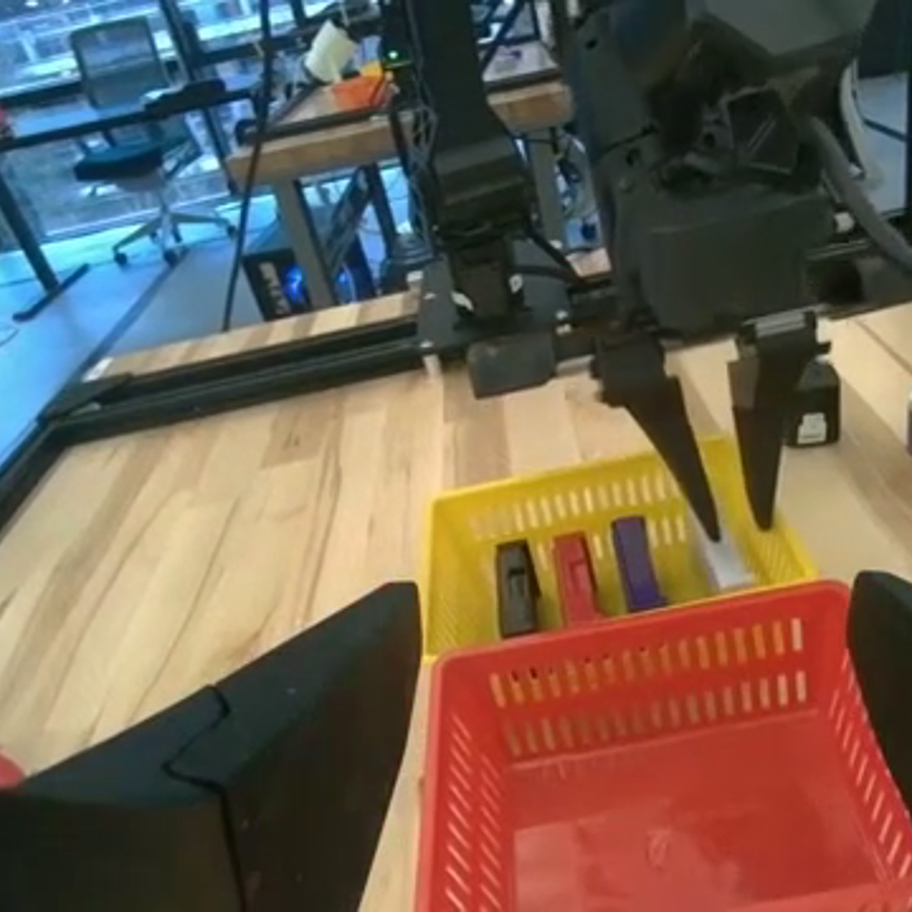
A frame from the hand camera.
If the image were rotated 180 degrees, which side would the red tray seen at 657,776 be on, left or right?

Left

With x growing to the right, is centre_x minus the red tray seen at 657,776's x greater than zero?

No

